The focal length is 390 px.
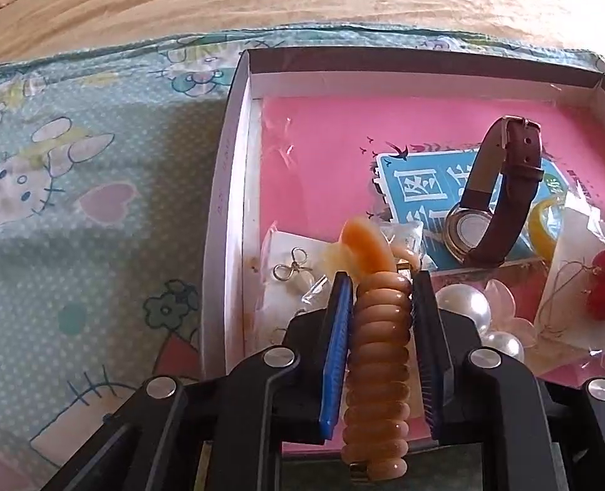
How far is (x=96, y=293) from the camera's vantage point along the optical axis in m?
0.169

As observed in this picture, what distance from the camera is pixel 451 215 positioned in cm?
18.2

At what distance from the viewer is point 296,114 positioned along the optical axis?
0.239 metres

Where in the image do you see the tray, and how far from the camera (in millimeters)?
(231, 144), 184 millimeters

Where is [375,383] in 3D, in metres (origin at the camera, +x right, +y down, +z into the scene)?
(0.018, 0.037, 0.098)

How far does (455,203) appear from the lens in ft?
0.632

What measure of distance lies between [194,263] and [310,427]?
120 millimetres

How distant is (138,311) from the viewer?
6.53 inches

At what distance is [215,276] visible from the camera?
0.453 ft

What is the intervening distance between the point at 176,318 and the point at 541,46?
43.0 cm

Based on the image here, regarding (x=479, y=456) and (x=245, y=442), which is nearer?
(x=245, y=442)

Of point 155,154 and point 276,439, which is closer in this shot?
point 276,439

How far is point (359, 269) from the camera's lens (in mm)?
126

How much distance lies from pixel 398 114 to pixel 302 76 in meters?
0.069

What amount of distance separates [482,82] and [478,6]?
0.239m

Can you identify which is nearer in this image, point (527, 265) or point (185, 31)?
point (527, 265)

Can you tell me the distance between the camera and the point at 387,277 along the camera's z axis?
11.9 cm

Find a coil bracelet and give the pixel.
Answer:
(379, 357)

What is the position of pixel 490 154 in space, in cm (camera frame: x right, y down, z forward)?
(8.4, -4.0, 15.6)
